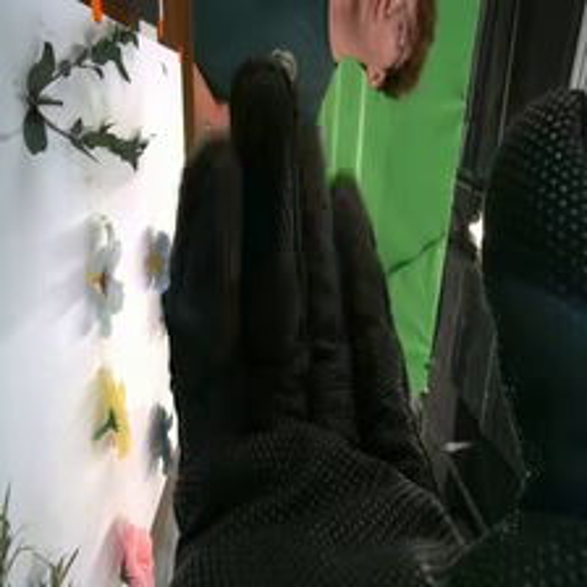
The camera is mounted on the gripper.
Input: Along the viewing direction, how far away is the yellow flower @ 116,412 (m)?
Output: approx. 0.233 m
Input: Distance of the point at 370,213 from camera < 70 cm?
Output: nope
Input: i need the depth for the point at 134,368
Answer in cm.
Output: approx. 28.8 cm
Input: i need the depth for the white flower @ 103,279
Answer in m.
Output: approx. 0.216 m
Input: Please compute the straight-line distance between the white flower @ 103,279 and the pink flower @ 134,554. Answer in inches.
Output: approx. 5.3 in
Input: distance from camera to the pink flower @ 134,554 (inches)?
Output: approx. 9.8 in
